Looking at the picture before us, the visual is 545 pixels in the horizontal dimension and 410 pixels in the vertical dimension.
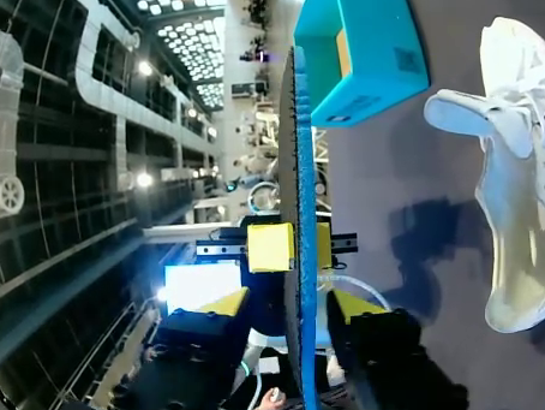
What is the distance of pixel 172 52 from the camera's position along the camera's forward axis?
6.504m

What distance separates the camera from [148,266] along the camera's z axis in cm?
657.4

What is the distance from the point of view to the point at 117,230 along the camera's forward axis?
547.9 centimetres

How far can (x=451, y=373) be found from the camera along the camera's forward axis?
0.887 feet

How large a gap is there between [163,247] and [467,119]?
305.69 inches

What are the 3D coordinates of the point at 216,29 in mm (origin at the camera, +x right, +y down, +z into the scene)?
(-1745, -5112, 6018)

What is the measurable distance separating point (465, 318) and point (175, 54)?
342.10 inches

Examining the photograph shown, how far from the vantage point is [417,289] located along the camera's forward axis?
40.4cm

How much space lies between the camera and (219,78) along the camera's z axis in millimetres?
7160

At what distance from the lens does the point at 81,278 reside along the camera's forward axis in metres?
4.027

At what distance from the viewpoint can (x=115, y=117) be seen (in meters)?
5.232

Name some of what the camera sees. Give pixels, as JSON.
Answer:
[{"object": "insole", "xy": [304, 263]}]

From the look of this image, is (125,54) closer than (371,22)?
No

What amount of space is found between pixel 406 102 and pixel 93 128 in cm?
617.5

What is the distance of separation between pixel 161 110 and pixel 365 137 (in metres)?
8.147

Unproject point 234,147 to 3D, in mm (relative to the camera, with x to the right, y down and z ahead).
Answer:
(-1120, -1678, 7228)

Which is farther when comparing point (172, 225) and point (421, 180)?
point (172, 225)

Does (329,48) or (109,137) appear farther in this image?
(109,137)
